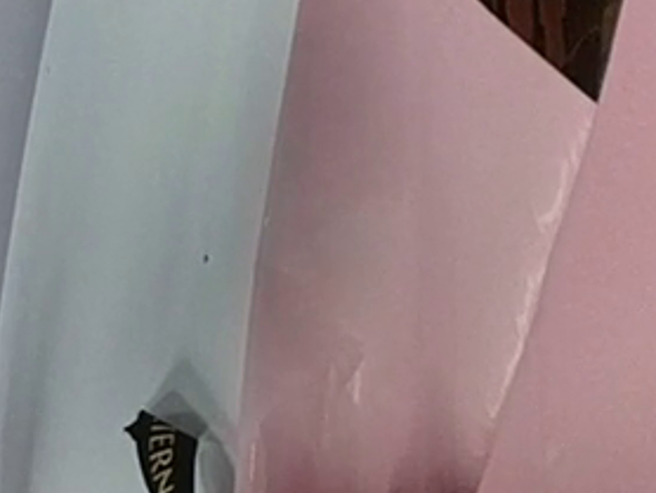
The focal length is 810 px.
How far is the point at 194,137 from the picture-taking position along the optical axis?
1.087 ft

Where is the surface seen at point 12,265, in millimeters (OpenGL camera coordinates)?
(-239, -15, -586)

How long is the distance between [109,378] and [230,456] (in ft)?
0.42

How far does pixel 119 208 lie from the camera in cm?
39.7

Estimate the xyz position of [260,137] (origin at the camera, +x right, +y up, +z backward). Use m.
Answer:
(-0.024, 0.038, -0.285)

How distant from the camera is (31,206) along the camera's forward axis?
0.56m

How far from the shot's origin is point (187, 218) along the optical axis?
0.33m

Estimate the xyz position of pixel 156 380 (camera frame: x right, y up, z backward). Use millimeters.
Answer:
(-71, -57, -332)

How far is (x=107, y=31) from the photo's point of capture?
0.46 m

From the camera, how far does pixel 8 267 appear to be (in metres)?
0.59

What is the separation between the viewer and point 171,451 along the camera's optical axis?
298 millimetres

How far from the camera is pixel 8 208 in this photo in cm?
60.3

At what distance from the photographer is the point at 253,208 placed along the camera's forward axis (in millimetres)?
282
